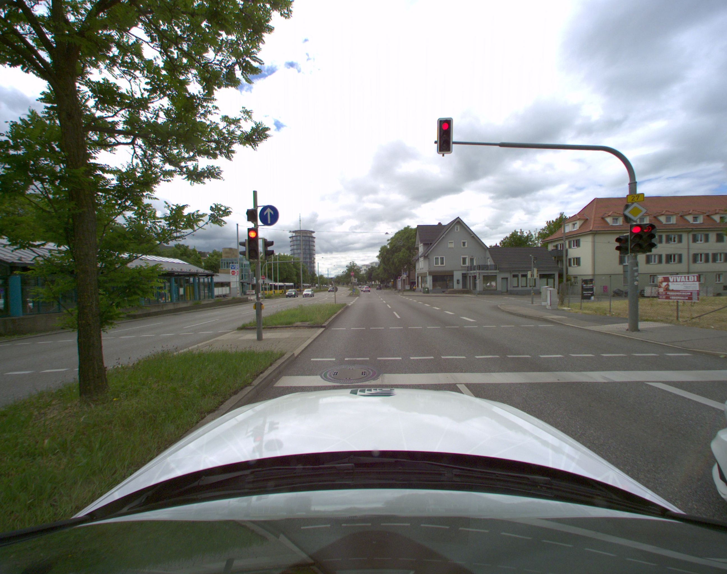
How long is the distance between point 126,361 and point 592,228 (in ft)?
166

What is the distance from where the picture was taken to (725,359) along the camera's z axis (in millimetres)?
5402

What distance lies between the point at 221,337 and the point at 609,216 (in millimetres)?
52364

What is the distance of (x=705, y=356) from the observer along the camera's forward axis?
224 inches

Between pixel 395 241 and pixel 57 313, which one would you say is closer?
pixel 57 313

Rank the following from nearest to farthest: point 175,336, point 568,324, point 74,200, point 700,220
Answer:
point 74,200, point 175,336, point 568,324, point 700,220

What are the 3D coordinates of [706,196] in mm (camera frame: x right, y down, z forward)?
(54351, -14091, 43685)

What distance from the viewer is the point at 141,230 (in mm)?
3773

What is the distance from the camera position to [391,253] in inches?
2430

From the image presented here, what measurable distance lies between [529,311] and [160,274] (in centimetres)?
1533

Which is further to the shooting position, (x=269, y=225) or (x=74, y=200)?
(x=269, y=225)

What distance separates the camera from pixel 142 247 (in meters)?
3.38

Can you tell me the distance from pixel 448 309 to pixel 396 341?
1053cm

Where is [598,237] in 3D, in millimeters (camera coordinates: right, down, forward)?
(33216, -6834, 39355)

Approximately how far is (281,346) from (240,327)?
12.4ft

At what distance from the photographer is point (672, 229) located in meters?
39.0

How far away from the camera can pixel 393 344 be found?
23.4 ft

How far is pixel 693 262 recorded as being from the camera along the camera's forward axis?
39516mm

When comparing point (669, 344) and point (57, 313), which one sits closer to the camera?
point (669, 344)

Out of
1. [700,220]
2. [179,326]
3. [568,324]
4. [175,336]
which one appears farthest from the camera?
[700,220]

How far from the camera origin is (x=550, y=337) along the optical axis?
25.9 feet

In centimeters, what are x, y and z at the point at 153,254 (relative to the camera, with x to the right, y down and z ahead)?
(-278, -39, 352)

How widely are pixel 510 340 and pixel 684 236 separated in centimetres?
5331
